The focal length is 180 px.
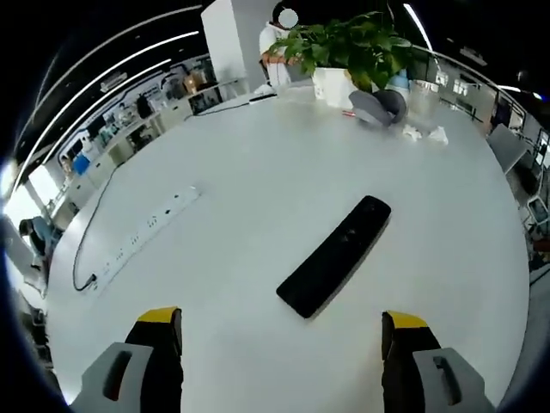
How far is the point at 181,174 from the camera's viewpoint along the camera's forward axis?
1.024 feet

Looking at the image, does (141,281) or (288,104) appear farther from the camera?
(288,104)

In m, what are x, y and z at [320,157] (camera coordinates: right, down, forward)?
(0.059, -0.102, 0.275)

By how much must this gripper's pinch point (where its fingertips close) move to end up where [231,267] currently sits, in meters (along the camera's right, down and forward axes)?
(-0.052, -0.004, 0.052)

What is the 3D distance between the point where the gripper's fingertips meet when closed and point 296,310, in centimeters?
2.6

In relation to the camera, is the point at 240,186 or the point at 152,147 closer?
the point at 240,186

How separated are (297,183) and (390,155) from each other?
7.19 inches

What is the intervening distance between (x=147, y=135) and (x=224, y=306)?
444.4 centimetres

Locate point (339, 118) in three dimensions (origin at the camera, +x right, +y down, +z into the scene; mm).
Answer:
(136, -253, 380)

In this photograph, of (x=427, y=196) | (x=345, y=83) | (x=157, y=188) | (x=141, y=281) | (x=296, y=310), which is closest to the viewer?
(x=296, y=310)

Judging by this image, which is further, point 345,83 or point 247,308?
point 345,83

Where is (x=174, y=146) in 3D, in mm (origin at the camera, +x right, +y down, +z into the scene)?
(-321, -219, 429)

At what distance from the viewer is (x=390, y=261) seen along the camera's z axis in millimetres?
156

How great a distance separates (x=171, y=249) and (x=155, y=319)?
0.492ft

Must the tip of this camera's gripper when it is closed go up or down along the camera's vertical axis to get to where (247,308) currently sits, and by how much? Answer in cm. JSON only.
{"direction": "down", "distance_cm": 2.8}

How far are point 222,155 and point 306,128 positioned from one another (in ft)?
0.608

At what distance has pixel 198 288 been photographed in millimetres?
165

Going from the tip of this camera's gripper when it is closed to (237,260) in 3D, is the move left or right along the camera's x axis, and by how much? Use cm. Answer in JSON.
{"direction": "left", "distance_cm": 4.6}

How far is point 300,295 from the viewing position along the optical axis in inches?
5.57

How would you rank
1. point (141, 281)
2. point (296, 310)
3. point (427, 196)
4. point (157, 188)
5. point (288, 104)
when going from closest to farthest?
1. point (296, 310)
2. point (141, 281)
3. point (427, 196)
4. point (157, 188)
5. point (288, 104)

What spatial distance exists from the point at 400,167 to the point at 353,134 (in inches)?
4.97

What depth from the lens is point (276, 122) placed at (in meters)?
0.396

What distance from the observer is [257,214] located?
8.52 inches

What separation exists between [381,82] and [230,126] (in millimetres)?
407

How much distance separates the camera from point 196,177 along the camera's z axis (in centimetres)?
29.3

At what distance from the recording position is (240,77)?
6.772 feet

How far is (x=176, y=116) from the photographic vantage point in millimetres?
1716
